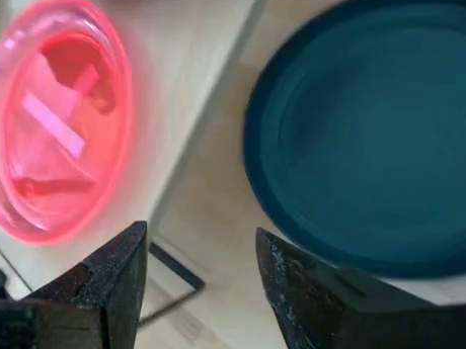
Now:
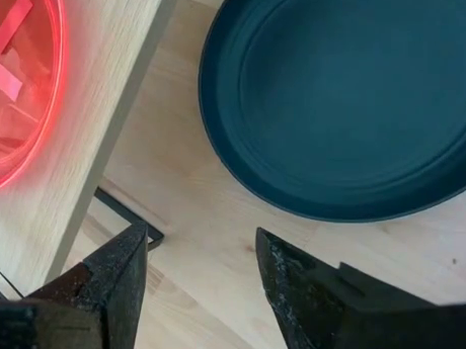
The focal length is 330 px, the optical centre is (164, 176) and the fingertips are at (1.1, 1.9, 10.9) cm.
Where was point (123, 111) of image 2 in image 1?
[184, 160]
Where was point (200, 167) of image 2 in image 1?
[243, 219]
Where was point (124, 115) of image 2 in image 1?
[185, 163]
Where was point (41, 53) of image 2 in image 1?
[104, 117]
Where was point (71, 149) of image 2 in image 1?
[131, 204]
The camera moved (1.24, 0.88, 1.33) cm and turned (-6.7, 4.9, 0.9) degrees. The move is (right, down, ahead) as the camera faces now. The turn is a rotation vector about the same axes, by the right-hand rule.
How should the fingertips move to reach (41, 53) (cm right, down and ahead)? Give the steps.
In image 1: (104, 117)
Lens distortion: small
Corrected for the turn = (104, 117) rotated by (6.7, -4.9, -0.9) degrees = (71, 76)
Disparity in x = 71 − 41 = 30 px
Pixels from centre = 71 − 164 = -93 px
Depth = (focal length × move right − pixels from centre × move ahead) ÷ disparity = (330 × 1.24 − (-93) × 1.33) ÷ 30 = (409.2 − (-123.69)) ÷ 30 = 532.89 ÷ 30 = 17.8 cm
Right of the camera = (x − centre x) × depth ÷ focal length = (41 − 164) × 17.8 ÷ 330 = -6.6 cm
Down from the camera = (y − centre y) × depth ÷ focal length = (53 − 176) × 17.8 ÷ 330 = -6.6 cm
From the fingertips = (right, down, depth) − fingertips = (-6.6, -6.6, 17.8) − (1.1, 1.9, 10.9) = (-7.7, -8.5, 6.9) cm
Between the fingers? no
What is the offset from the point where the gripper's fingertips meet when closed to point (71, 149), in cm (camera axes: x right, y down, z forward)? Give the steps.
In image 1: (131, 204)
Lens distortion: small
Corrected for the turn = (131, 204) rotated by (6.7, -4.9, -0.9) degrees = (102, 166)
Disparity in x = 102 − 71 = 31 px
Pixels from centre = 102 − 164 = -62 px
Depth = (focal length × move right − pixels from centre × move ahead) ÷ disparity = (330 × 1.24 − (-62) × 1.33) ÷ 31 = (409.2 − (-82.46)) ÷ 31 = 491.66 ÷ 31 = 15.9 cm
Right of the camera = (x − centre x) × depth ÷ focal length = (71 − 164) × 15.9 ÷ 330 = -4.5 cm
Down from the camera = (y − centre y) × depth ÷ focal length = (149 − 176) × 15.9 ÷ 330 = -1.3 cm
From the fingertips = (right, down, depth) − fingertips = (-4.5, -1.3, 15.9) − (1.1, 1.9, 10.9) = (-5.6, -3.2, 5.0) cm
Between the fingers? no
